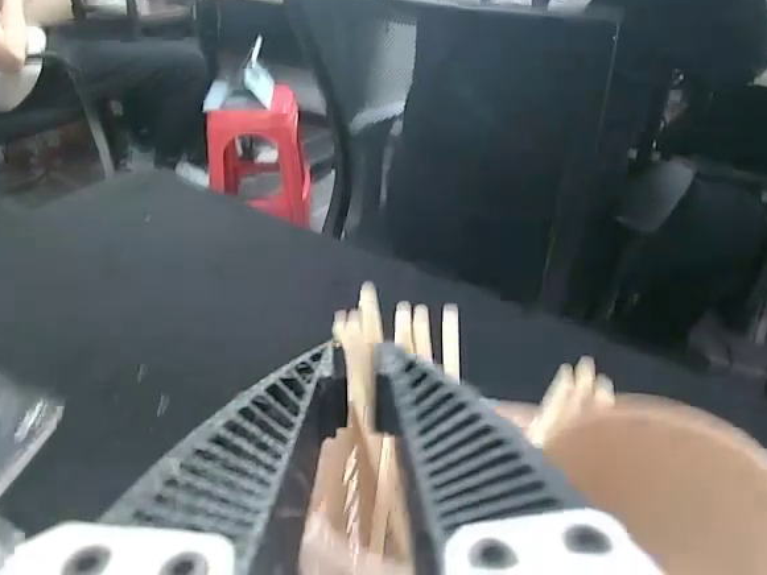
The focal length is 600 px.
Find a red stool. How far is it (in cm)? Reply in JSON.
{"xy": [276, 123], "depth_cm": 133.7}
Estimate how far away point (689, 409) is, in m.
0.388
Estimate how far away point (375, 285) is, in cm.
48.2
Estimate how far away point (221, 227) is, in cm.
54.3
